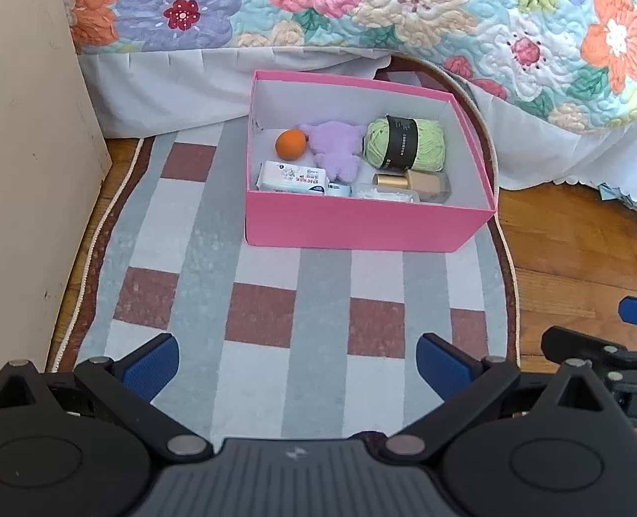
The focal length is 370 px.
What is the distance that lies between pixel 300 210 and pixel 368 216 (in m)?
0.07

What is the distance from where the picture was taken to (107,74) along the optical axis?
39.2 cm

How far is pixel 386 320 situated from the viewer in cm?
42.5

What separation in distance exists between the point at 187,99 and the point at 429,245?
38.6cm

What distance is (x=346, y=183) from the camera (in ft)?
1.62

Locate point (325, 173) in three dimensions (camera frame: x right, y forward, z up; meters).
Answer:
(0.009, 0.459, 0.107)

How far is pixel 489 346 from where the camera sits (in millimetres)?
432

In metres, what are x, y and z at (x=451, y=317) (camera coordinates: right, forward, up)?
(0.167, 0.442, -0.073)

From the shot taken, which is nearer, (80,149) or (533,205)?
(80,149)

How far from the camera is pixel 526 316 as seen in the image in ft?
1.53

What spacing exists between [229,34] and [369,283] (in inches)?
14.82

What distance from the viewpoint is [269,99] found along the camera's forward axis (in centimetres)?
47.3

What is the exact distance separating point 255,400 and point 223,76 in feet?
1.39

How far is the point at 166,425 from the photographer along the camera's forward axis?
2.52 inches

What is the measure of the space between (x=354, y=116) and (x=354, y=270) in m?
0.23

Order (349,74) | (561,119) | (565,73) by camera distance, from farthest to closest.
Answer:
(349,74)
(561,119)
(565,73)

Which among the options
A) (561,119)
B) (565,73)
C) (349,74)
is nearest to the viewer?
(565,73)

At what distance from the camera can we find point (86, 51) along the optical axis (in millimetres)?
354

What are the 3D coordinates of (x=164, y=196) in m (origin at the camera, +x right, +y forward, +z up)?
(-0.199, 0.448, 0.080)

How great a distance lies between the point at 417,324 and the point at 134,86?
479 millimetres

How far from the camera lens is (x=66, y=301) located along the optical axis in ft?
1.19

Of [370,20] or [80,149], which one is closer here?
[80,149]

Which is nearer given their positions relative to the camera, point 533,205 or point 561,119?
point 561,119
